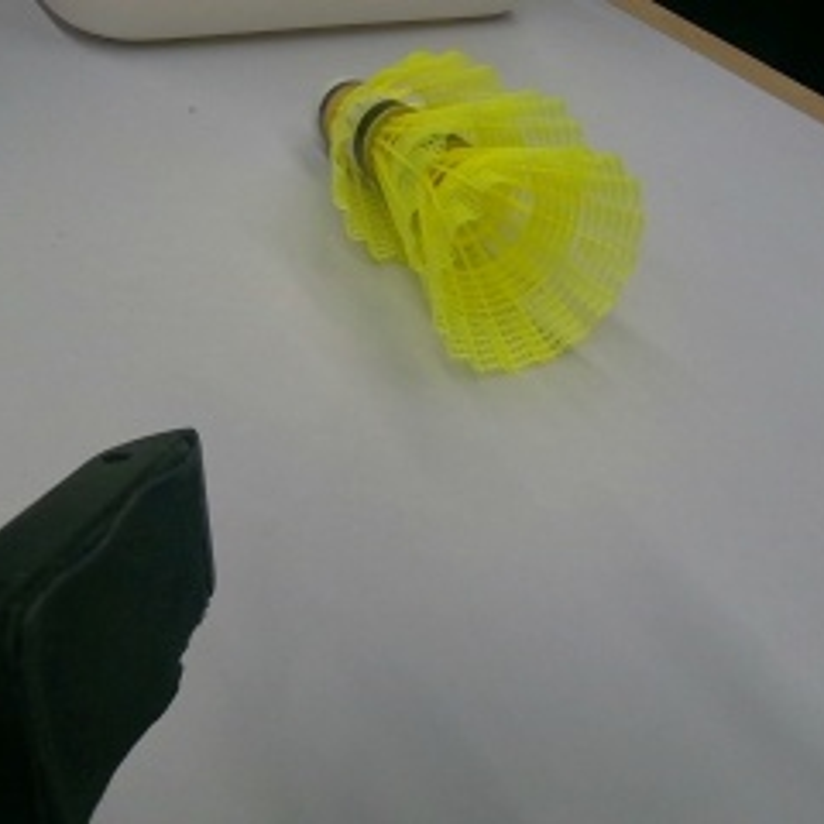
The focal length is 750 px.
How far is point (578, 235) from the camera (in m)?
0.21
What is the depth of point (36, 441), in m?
0.17
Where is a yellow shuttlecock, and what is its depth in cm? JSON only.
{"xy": [475, 190], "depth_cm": 19.4}
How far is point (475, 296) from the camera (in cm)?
22.1
